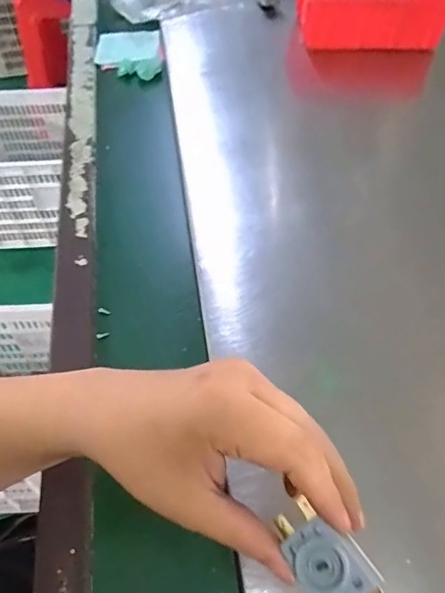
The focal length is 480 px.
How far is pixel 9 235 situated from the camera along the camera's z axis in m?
1.580

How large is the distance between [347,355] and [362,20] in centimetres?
74.6

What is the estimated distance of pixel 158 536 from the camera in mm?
321

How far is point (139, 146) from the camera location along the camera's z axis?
63.1 centimetres

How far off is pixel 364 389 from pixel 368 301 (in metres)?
0.218

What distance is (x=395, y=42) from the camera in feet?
2.391

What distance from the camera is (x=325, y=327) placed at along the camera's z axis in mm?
1235

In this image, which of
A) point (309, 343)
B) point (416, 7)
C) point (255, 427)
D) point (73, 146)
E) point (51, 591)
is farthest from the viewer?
point (309, 343)

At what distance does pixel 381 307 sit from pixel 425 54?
1.858 ft

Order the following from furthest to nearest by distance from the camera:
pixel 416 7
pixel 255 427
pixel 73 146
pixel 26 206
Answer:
pixel 26 206, pixel 416 7, pixel 73 146, pixel 255 427

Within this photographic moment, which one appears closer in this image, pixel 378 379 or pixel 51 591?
pixel 51 591

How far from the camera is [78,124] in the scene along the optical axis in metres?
0.669

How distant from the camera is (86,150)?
0.616 meters

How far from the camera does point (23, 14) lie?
1788mm

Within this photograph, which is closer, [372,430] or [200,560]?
[200,560]

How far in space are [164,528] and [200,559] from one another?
0.034m

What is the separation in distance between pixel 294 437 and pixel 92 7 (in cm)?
89.8

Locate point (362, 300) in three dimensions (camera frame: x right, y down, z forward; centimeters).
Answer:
(33.7, 1.7, 117.9)

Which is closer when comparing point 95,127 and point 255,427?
point 255,427

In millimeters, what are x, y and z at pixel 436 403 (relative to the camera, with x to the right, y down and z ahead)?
(482, 246, 1076)

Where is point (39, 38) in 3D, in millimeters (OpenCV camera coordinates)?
(-700, -964, 1944)

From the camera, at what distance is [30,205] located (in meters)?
1.516

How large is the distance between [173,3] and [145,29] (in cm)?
7.4
